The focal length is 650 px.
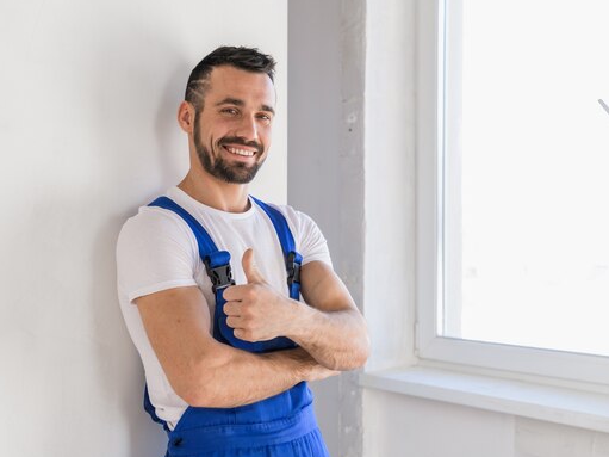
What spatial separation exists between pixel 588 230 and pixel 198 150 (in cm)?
126

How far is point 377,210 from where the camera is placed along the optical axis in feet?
7.36

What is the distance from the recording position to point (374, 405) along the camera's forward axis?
2.25 m

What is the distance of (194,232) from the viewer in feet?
4.31

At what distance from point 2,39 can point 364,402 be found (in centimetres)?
158

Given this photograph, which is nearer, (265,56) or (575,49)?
(265,56)

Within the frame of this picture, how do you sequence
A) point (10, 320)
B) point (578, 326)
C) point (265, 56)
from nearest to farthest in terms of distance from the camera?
point (10, 320), point (265, 56), point (578, 326)

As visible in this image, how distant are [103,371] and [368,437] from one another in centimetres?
115

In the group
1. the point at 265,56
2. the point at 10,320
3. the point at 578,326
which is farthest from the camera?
the point at 578,326

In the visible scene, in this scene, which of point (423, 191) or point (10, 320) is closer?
point (10, 320)

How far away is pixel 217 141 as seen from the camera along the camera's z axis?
1.39 meters

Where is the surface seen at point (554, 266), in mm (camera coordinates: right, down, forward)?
(799, 122, 2072)

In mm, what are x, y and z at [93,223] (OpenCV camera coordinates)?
(-425, -10, 1332)

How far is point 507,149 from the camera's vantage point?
2.19 m

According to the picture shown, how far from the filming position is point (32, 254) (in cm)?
123

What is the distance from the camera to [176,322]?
1180 millimetres

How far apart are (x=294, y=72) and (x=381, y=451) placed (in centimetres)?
142

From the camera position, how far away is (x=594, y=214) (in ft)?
6.50

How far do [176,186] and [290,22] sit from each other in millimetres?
1331

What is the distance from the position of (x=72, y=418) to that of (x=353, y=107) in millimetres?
1367

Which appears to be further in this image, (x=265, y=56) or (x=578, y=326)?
(x=578, y=326)

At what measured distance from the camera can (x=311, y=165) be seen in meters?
2.42

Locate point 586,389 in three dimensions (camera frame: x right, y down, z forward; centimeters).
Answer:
(84, 48, 194)
